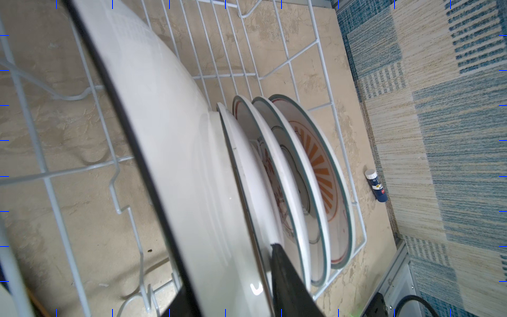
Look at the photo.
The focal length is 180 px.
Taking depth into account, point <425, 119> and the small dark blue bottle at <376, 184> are 19.8 cm apart.
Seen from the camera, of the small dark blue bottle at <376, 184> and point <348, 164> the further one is the small dark blue bottle at <376, 184>.
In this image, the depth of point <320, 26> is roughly 45.6 cm.
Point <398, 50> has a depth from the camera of 46.4 cm.
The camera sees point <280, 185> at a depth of 11.5 cm.
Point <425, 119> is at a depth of 45.9 cm.
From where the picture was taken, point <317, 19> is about 45.4 cm away.
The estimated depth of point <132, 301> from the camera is 21.2 cm.
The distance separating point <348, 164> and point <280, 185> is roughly 23.1 cm.
